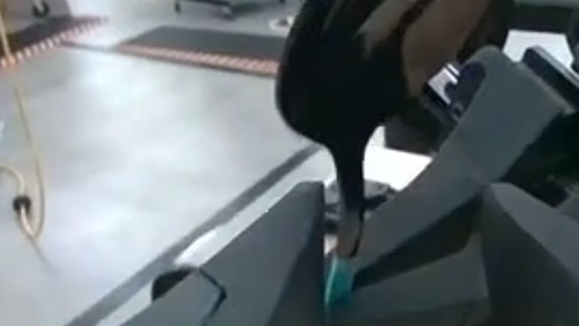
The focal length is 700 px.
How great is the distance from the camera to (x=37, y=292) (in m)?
2.168

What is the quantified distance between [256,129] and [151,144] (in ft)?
1.468

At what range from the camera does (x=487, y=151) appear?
0.497 feet

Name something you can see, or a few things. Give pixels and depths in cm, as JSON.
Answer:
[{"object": "teal handle", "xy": [339, 279], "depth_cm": 13.5}]

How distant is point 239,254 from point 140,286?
213.4 cm

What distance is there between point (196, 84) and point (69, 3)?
2020 mm

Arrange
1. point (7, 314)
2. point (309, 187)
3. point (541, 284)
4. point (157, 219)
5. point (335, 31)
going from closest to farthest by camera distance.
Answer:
point (541, 284), point (309, 187), point (335, 31), point (7, 314), point (157, 219)

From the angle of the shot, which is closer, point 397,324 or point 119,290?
point 397,324

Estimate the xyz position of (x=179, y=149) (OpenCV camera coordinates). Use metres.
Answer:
(-0.452, -0.064, 2.942)

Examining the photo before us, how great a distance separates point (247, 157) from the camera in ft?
9.194

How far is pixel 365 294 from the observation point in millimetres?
134

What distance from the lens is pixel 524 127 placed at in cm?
15.1

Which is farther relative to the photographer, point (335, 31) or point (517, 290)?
point (335, 31)

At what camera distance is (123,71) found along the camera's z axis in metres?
3.841

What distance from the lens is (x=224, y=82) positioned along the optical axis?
3570 millimetres

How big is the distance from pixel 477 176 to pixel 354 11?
4.7cm

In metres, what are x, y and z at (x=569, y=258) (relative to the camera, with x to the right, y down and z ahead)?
(0.031, 0.011, 0.077)

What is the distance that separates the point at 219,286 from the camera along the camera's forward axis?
73mm
